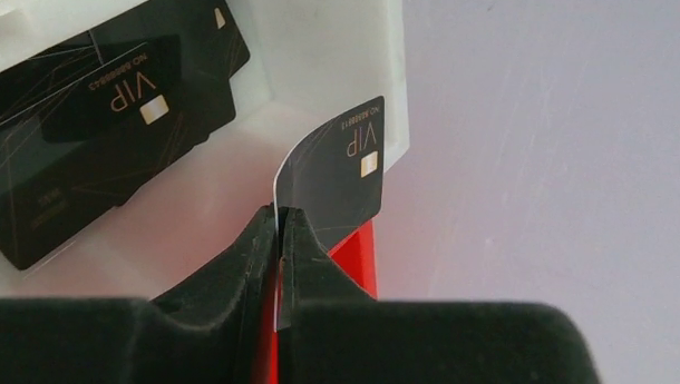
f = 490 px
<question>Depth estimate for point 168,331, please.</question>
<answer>39 mm.</answer>
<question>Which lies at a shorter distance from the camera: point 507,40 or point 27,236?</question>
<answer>Point 27,236.</answer>
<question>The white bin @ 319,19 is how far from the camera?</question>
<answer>191 mm.</answer>
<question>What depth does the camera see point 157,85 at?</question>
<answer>188 mm.</answer>
